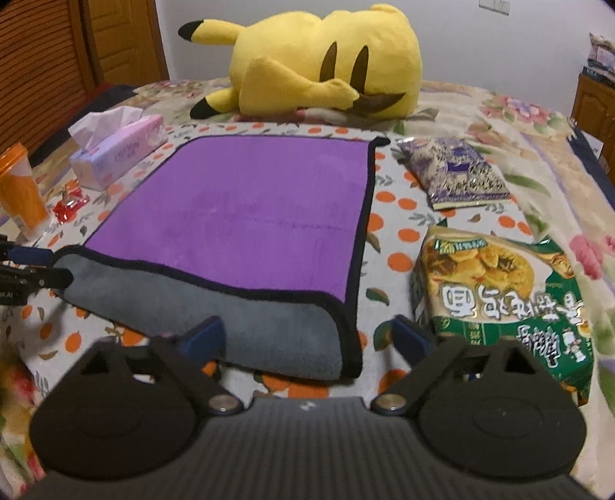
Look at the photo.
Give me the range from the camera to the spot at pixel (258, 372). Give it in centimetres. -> Around 16.4 centimeters.
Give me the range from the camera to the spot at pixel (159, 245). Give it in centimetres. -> Around 24.1 centimeters.
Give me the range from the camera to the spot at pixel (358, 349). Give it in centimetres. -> Around 14.2 centimeters.
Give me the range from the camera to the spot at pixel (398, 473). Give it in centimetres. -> Around 3.5 centimeters.
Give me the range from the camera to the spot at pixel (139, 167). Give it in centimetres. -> Around 37.8 centimeters.
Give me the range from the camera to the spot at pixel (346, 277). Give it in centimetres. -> Around 21.1 centimeters.
